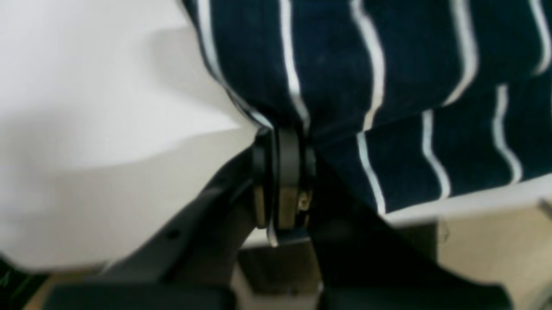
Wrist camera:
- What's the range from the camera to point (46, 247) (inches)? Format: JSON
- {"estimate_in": 7.5}
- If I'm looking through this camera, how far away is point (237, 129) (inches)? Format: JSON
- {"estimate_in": 4.4}
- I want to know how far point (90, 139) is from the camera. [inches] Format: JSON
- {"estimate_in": 5.1}
